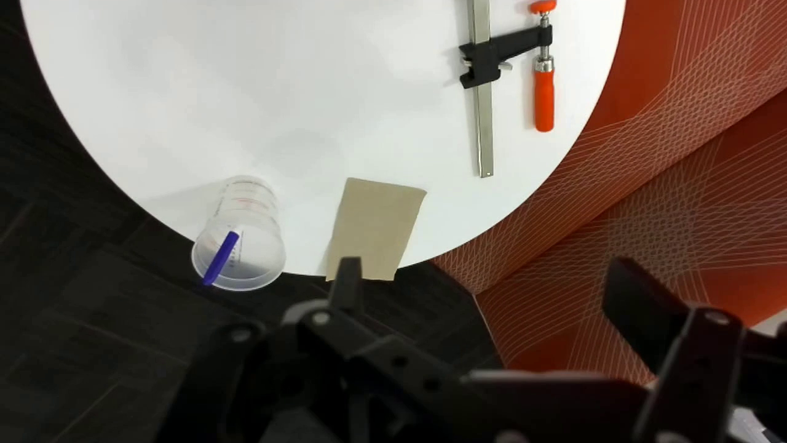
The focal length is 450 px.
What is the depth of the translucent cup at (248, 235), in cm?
50.7
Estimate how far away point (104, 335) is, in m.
1.624
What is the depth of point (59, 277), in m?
1.440
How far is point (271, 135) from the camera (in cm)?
51.1
